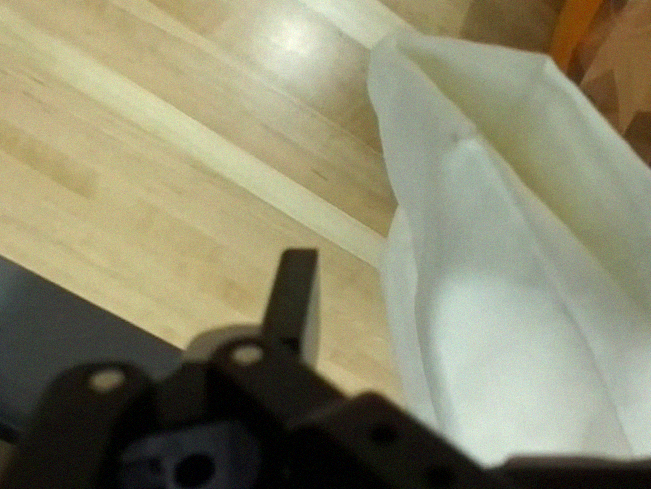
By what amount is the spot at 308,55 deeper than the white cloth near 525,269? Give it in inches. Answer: 10.2 inches
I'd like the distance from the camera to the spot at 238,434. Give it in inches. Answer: 4.4 inches
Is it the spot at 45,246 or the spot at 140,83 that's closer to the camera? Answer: The spot at 140,83
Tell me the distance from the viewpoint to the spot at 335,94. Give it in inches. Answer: 17.0 inches
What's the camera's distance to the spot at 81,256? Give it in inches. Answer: 22.2 inches
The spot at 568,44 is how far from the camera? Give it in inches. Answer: 14.2 inches
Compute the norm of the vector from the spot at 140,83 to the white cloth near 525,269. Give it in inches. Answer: 13.5 inches
